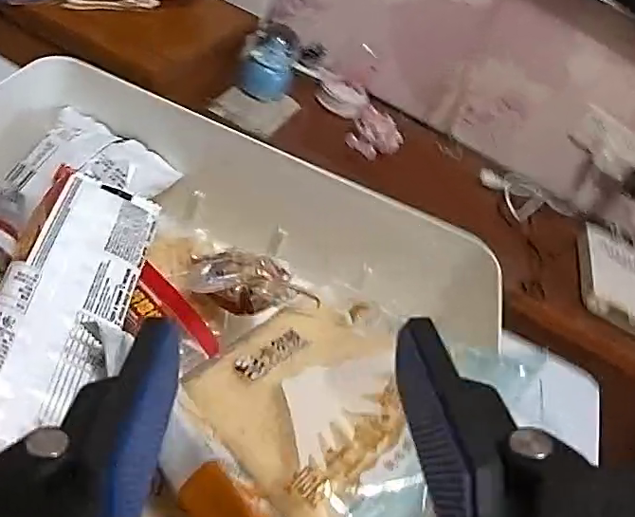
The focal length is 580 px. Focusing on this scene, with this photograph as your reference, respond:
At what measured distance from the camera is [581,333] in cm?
99.9

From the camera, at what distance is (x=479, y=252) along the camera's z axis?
347mm

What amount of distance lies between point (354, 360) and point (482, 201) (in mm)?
971

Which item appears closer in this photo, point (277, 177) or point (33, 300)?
point (33, 300)

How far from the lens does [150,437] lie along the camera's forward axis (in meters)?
0.098

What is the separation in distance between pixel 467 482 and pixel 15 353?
19.7 cm

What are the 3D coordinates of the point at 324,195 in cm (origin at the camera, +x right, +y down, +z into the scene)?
(0.4, -3.8, 35.1)

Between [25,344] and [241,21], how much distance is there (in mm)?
1025

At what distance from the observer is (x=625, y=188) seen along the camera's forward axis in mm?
1174

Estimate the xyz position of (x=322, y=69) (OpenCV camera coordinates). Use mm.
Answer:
(14, -427, 1273)

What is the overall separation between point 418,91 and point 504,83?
202mm

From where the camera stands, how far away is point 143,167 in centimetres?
34.3

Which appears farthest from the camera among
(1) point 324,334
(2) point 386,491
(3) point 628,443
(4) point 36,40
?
(3) point 628,443

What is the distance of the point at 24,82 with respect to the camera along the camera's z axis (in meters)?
0.314

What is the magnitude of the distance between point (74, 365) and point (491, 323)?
0.217 metres

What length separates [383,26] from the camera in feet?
4.000

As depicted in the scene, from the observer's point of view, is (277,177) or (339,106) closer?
(277,177)

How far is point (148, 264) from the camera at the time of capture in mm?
315

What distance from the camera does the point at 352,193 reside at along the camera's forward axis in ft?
1.136

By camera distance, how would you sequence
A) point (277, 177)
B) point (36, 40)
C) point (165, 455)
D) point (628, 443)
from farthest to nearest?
point (628, 443) → point (36, 40) → point (277, 177) → point (165, 455)

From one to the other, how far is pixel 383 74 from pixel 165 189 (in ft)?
3.333

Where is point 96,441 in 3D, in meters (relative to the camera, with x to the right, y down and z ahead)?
(-0.034, 0.030, 0.084)

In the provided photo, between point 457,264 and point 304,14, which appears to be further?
point 304,14
